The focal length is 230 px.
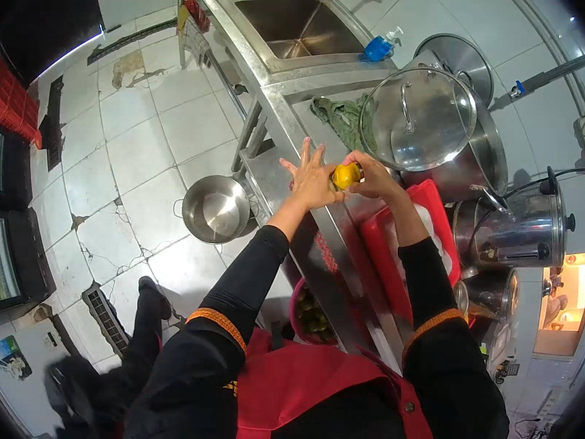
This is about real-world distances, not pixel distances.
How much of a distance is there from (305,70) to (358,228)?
1.424ft

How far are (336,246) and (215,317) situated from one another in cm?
32.0

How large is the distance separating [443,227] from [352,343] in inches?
23.87

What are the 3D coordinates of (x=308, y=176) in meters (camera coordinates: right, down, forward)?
(0.030, -0.082, 0.423)

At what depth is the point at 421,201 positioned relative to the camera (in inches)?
19.81

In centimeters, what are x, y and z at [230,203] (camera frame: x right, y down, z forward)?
(-33.5, -8.9, 119.1)

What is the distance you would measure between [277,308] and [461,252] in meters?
1.02

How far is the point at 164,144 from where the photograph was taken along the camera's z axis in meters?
1.15

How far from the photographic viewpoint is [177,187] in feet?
3.83

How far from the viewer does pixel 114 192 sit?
3.298 feet

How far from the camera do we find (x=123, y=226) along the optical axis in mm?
1019

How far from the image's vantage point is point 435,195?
475 mm

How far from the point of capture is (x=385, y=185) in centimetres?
35.2

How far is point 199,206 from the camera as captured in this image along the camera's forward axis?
3.754 feet

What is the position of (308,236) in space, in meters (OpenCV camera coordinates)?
(0.061, 0.064, 0.850)

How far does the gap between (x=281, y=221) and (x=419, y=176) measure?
400mm

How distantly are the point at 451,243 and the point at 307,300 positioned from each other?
0.68 meters

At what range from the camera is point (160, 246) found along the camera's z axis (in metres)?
1.09
